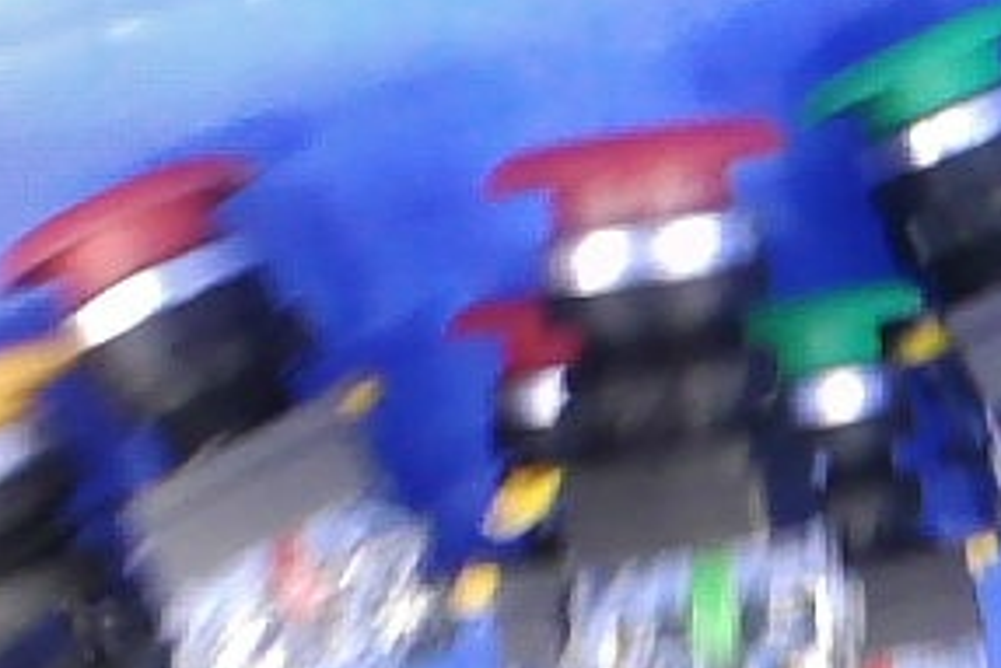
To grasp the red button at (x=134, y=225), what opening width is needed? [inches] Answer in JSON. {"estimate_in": 0.5}
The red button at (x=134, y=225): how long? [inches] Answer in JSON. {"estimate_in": 1.4}
